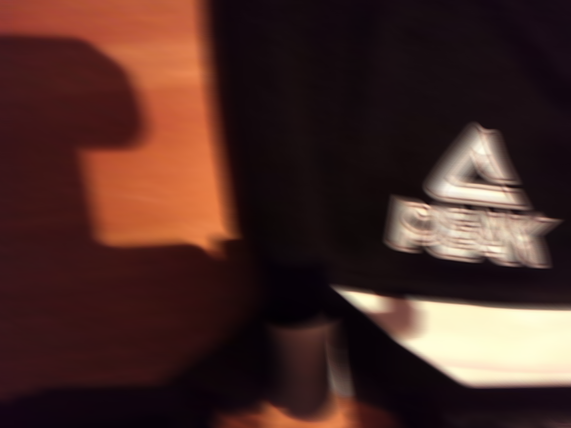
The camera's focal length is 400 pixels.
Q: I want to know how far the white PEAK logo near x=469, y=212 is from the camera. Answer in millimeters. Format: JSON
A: {"answer_mm": 127}
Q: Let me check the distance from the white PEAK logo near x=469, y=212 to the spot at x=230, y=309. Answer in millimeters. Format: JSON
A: {"answer_mm": 82}
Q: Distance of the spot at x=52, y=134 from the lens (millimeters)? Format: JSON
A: {"answer_mm": 112}
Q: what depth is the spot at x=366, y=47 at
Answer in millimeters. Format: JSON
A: {"answer_mm": 113}
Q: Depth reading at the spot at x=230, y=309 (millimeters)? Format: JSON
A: {"answer_mm": 132}
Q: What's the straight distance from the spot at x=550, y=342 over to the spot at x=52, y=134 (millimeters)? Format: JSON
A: {"answer_mm": 176}
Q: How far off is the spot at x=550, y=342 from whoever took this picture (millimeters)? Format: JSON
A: {"answer_mm": 147}
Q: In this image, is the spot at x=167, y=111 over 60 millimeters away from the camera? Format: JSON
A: {"answer": true}
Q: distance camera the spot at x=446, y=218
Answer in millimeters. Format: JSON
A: {"answer_mm": 126}
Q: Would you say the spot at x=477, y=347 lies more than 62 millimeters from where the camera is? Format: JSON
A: {"answer": true}
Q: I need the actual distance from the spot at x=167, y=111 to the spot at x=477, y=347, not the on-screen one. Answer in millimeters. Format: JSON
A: {"answer_mm": 130}
